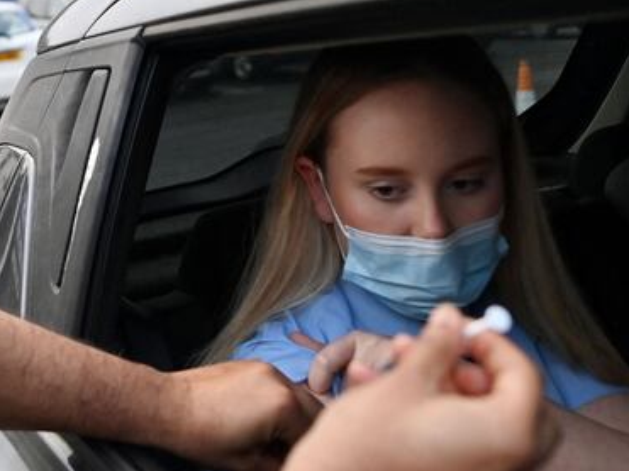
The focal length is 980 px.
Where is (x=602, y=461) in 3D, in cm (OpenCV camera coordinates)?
(39, 30, 139)

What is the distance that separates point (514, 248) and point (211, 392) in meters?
0.62

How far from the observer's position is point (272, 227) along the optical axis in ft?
5.81

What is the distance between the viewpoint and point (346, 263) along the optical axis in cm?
164

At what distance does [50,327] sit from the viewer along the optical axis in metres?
1.57

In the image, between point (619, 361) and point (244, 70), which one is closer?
point (619, 361)

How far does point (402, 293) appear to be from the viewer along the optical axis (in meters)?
1.59

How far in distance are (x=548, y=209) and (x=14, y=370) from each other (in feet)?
4.55

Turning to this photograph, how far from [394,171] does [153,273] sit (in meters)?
0.85

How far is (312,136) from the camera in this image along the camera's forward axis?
5.57 feet

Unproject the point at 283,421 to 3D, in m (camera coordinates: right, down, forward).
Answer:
(-0.04, 0.26, 1.37)

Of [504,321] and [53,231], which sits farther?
[53,231]

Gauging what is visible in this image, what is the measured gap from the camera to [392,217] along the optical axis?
1578 mm

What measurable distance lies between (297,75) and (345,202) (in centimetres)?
106

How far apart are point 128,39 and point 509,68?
1.63 meters

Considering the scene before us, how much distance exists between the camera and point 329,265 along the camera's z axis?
1.70m

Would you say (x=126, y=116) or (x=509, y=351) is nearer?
(x=509, y=351)

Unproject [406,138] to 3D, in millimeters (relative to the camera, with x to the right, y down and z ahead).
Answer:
(144, -155, 1570)

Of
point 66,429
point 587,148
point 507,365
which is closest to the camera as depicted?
point 507,365

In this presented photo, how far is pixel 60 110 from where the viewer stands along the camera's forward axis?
171cm

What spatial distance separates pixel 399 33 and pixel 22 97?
42.6 inches

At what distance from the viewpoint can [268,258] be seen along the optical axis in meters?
1.73

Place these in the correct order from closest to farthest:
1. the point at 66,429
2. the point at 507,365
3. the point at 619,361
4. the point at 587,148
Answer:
the point at 507,365, the point at 66,429, the point at 619,361, the point at 587,148
